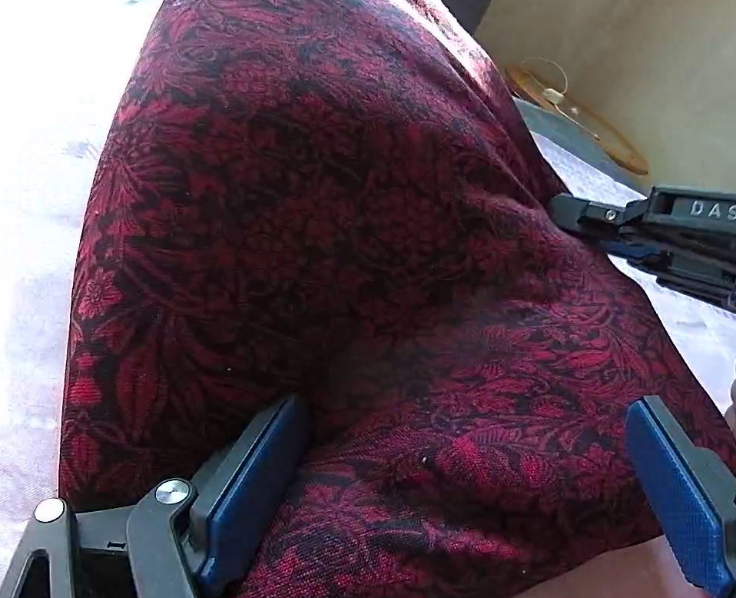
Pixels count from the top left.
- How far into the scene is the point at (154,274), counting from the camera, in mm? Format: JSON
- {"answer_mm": 103}
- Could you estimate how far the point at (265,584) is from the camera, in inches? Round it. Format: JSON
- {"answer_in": 3}
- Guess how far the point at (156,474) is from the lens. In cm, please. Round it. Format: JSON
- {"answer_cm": 10}
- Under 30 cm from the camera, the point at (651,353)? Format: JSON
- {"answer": true}
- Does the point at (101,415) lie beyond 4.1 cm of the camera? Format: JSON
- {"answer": true}
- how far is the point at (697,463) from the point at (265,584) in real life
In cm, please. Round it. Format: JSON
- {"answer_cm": 9}
